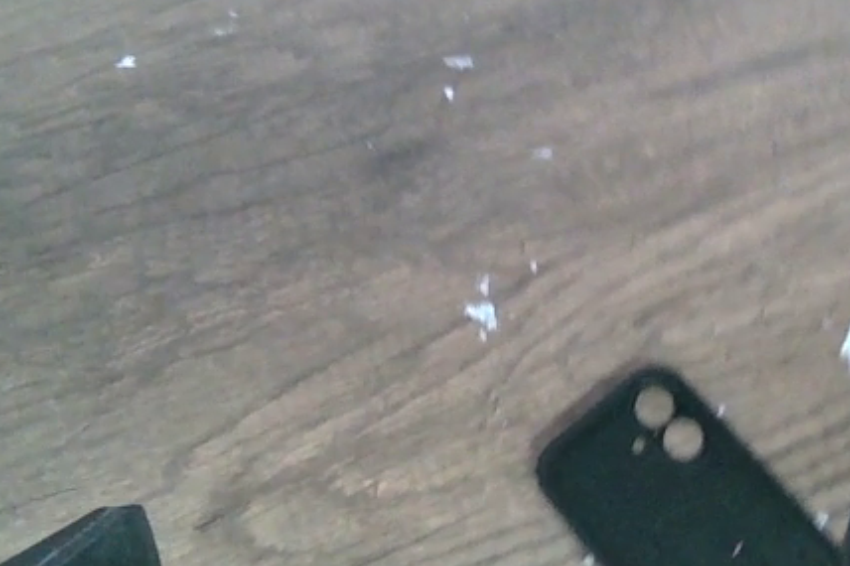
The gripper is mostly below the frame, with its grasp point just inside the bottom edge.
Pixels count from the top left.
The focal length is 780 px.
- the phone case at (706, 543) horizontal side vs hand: right
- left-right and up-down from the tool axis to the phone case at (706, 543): right: 0.083 meters, then down: 0.157 meters
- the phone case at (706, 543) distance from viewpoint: 0.307 meters
